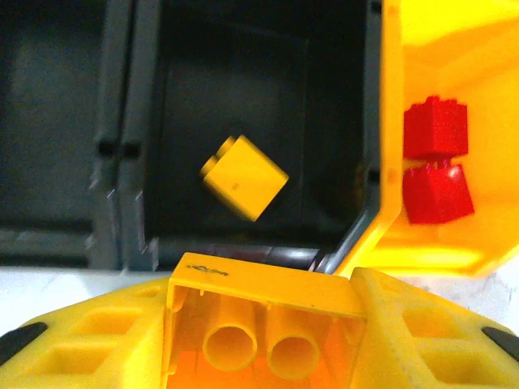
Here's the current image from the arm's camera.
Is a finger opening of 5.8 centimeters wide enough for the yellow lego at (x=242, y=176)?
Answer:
Yes
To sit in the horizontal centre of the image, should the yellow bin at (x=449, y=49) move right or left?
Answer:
Left
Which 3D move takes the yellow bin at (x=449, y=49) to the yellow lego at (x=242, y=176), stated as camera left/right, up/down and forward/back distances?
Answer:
Left: 15.5 centimeters, down: 10.0 centimeters, back: 5.4 centimeters
